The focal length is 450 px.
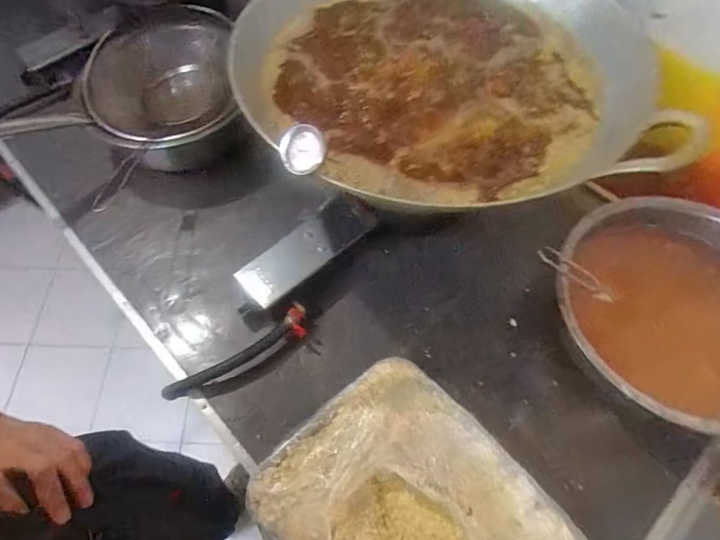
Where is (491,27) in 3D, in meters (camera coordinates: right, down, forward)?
(0.193, -0.362, 0.687)

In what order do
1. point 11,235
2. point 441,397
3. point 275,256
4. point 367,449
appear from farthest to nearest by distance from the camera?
point 11,235, point 275,256, point 441,397, point 367,449

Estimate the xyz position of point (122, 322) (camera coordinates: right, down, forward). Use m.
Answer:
(-0.809, 0.178, 1.472)

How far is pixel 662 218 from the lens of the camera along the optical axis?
2.226 ft

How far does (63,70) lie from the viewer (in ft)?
2.99

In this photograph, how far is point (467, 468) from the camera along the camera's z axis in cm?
57.6

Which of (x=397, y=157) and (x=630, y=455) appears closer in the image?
(x=397, y=157)

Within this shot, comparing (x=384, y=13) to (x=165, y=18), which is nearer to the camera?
(x=384, y=13)

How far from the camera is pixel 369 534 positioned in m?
0.55

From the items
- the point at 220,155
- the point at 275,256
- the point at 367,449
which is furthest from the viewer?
the point at 220,155

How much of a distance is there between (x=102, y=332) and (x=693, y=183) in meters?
1.63

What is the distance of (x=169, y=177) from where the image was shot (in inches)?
31.99

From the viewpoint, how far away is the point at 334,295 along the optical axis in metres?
0.71

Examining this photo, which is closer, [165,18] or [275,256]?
[275,256]

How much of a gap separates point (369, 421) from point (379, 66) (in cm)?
48.7

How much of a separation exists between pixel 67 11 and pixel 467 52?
88.2 centimetres

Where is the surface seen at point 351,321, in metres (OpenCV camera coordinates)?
(-0.015, 0.083, 0.720)

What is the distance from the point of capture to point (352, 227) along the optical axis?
0.73 meters

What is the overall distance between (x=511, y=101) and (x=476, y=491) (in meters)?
0.51

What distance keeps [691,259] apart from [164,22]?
0.99 m

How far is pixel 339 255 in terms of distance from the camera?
0.72 metres

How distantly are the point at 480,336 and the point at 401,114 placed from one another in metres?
0.36

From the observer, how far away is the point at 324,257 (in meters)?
0.71
